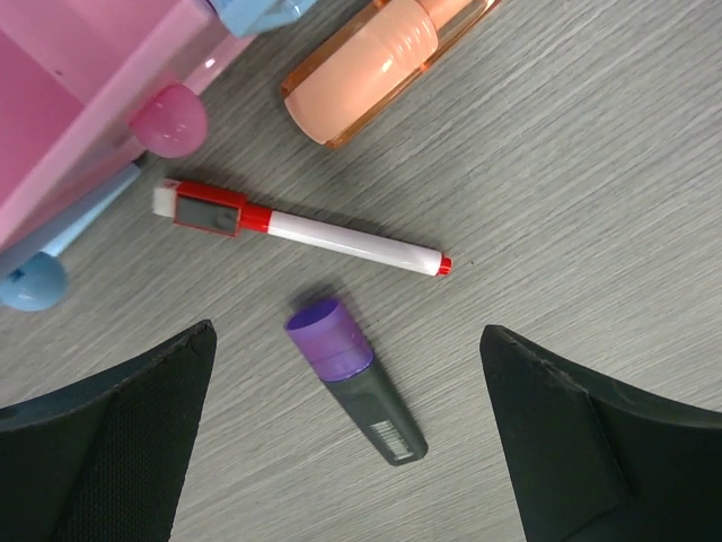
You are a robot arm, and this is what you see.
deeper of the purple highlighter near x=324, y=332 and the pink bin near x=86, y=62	purple highlighter
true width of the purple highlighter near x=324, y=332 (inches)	1.0
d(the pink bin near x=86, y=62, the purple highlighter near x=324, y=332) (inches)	4.8
